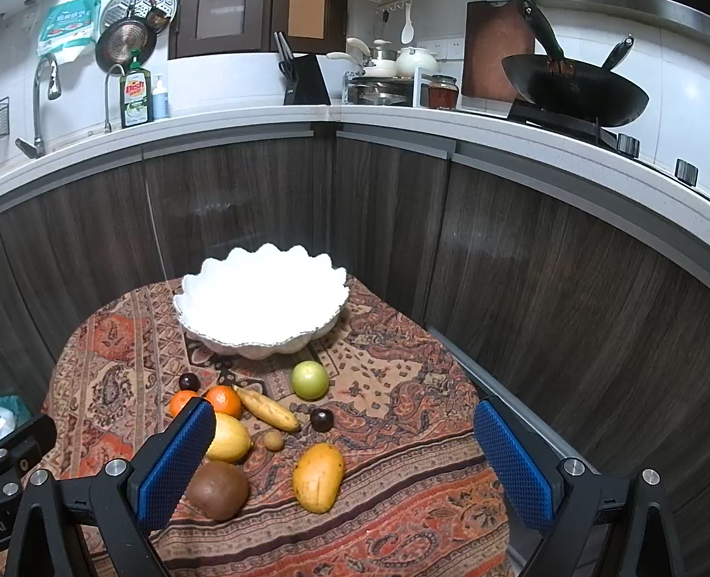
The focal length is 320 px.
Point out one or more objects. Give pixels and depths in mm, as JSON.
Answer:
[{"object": "brown kiwi", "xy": [217, 490], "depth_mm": 230}, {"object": "mango", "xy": [318, 476], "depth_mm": 268}, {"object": "empty white scalloped bowl", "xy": [262, 306], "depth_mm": 544}, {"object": "lemon", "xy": [228, 438], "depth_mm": 282}, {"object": "wok", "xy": [572, 88], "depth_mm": 367}, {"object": "green apple", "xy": [310, 379], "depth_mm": 375}]

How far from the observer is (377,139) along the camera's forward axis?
579 millimetres

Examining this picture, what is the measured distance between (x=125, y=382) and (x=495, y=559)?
51.4 centimetres

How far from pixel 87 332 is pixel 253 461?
427 mm

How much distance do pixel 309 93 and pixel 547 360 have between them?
1.145 meters

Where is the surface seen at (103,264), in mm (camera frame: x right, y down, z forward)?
(-566, -62, 558)

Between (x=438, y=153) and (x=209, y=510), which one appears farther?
(x=438, y=153)

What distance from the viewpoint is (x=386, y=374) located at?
1.407 ft

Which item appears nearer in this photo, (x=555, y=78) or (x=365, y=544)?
(x=365, y=544)

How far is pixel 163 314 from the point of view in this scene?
51.0cm

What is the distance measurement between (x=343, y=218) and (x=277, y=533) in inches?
26.76

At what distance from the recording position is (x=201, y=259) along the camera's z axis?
0.702 metres

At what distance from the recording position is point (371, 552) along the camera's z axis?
0.223 meters

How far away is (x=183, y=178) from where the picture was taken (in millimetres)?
589

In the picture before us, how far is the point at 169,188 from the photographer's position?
22.88 inches

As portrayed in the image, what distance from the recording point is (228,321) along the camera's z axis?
503 mm

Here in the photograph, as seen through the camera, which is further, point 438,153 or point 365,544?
point 438,153

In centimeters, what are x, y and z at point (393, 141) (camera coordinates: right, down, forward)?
(7.2, -26.9, 54.3)
